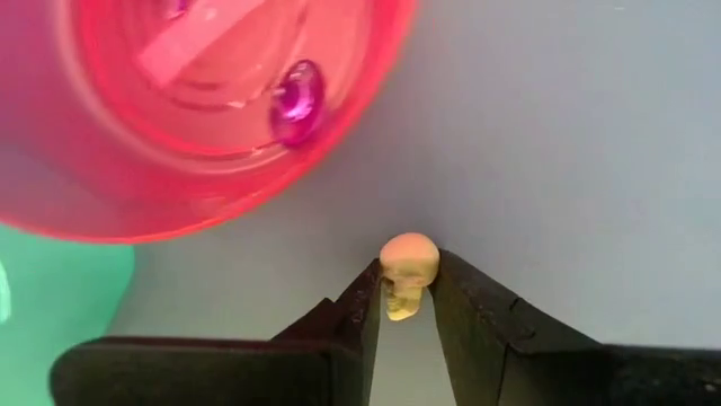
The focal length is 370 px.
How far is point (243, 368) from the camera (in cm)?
3.5
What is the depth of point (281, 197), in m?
0.107
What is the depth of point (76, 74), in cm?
10.2
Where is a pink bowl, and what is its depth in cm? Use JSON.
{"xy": [372, 68], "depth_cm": 10.0}
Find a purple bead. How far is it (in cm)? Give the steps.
Pixel: (295, 91)
Edges: (293, 146), (302, 60)
Size in pixels = sqrt((302 - 293)^2 + (146 - 60)^2) = 86 px
Real size ≈ 2.4 cm
Distance = focal length * real size / size in pixels = 370 * 2.4 / 86 = 10.3 cm
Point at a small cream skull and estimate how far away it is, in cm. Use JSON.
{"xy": [408, 271], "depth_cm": 9.6}
